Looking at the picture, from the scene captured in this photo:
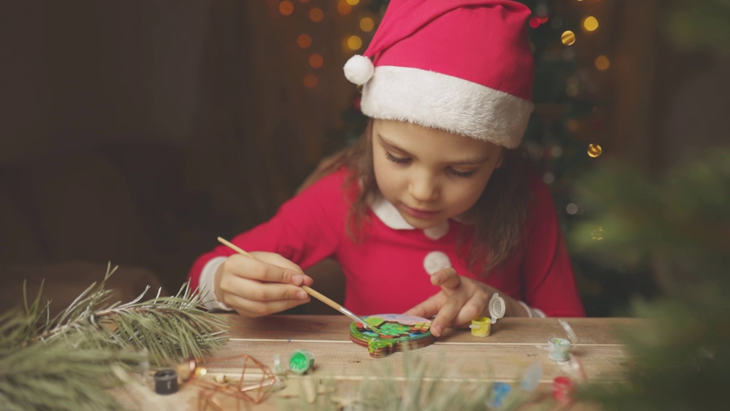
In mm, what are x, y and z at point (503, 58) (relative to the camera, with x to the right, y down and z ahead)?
(238, -252, 998)

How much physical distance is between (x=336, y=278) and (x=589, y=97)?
1082 mm

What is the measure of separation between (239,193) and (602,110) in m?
1.80

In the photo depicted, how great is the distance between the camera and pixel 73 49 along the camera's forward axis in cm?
198

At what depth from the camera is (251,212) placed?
274cm

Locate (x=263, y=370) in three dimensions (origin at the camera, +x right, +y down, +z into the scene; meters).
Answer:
(-0.13, 0.21, 0.74)

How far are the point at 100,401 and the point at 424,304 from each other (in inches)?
22.3

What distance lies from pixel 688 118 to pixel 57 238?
276cm

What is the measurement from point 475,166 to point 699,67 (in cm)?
228

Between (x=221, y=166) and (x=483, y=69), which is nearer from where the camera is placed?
(x=483, y=69)

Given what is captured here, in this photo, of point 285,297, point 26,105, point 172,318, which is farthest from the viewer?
point 26,105

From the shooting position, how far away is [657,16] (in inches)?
108

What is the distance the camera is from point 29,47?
5.65 feet

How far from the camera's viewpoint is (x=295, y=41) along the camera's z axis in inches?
115

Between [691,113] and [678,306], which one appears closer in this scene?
[678,306]

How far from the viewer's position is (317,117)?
297cm

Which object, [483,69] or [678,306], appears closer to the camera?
[678,306]

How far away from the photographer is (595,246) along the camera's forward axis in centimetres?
34

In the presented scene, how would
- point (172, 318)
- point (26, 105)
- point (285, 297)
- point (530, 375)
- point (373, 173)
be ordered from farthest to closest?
point (26, 105) → point (373, 173) → point (285, 297) → point (172, 318) → point (530, 375)

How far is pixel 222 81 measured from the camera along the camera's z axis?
272cm

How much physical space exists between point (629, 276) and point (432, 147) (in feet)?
4.19

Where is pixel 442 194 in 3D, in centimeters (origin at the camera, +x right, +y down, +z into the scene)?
(14, -2, 105)

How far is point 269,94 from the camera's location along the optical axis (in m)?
2.89
